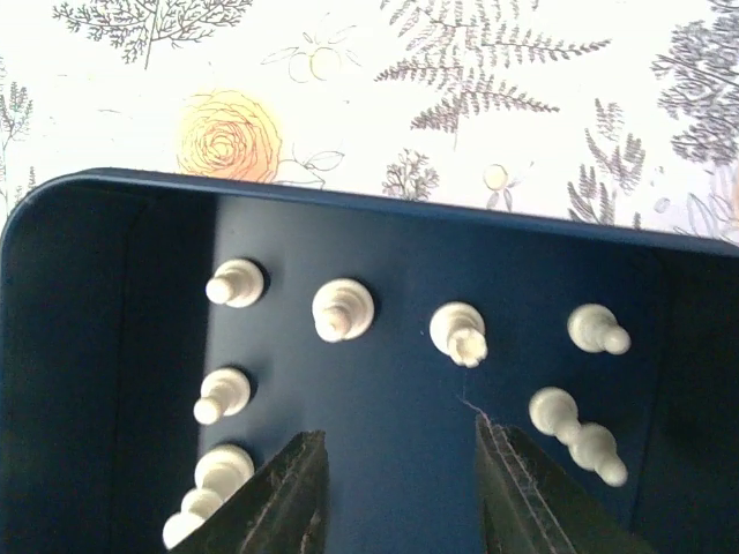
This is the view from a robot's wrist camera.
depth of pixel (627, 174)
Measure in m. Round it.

~0.16 m

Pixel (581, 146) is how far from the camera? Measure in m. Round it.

~0.16 m

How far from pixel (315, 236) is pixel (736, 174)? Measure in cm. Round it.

~14 cm

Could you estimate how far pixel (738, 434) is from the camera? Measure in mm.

~122 mm

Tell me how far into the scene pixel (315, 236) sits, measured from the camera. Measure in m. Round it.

~0.17 m

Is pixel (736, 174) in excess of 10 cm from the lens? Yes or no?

yes

